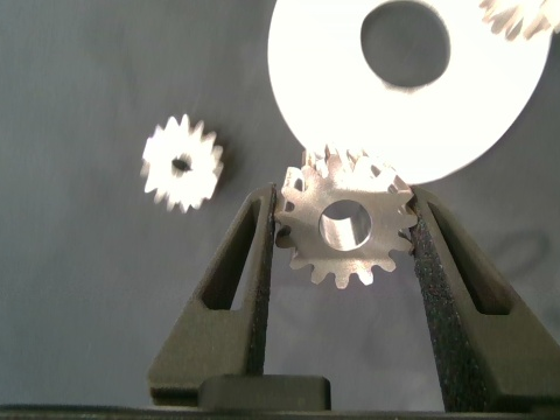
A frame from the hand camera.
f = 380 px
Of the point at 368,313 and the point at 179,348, the point at 179,348 is higher.
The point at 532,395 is 16.0 centimetres above the work surface.
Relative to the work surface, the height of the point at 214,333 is 15.3 centimetres.
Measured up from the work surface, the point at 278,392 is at 16.4 centimetres.
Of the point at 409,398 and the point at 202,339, the point at 409,398 is lower.
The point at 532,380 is 15.8 centimetres above the work surface.
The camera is 21.6 centimetres above the work surface.
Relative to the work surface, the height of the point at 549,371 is 15.6 centimetres.
